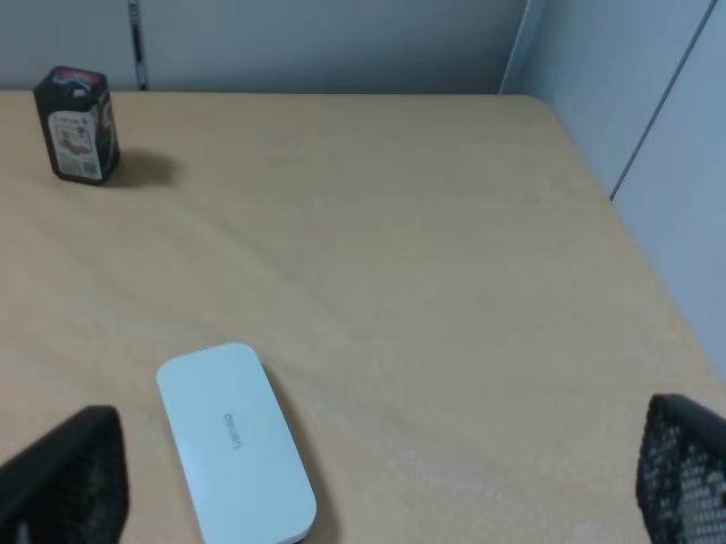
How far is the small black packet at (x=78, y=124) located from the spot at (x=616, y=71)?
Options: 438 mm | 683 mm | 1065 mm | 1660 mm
438 mm
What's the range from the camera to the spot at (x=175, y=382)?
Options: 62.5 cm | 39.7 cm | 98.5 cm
39.7 cm
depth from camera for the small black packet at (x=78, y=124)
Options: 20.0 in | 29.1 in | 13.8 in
20.0 in
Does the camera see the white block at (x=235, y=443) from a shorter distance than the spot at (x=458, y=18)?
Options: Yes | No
Yes
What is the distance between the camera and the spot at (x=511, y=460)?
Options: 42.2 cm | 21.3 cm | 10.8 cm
42.2 cm
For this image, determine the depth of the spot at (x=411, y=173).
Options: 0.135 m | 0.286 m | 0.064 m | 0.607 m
0.607 m
